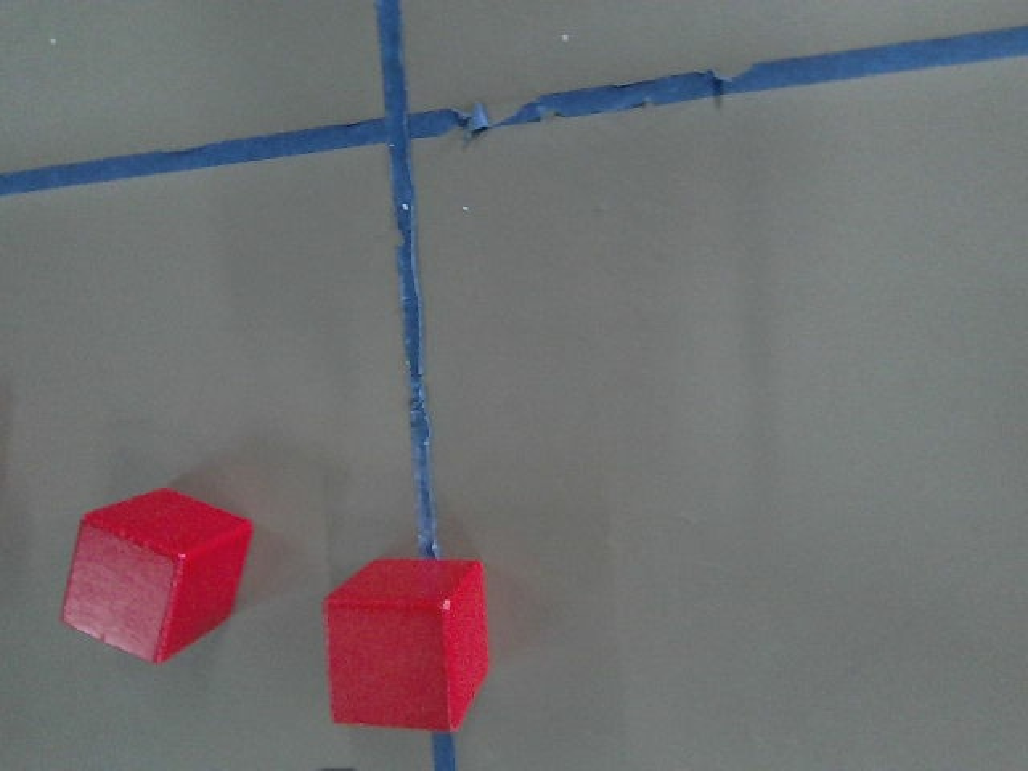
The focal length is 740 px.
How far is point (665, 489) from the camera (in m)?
0.293
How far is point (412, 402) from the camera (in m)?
0.312
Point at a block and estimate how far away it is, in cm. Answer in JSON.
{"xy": [158, 558], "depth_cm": 28.6}
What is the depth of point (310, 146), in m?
0.312
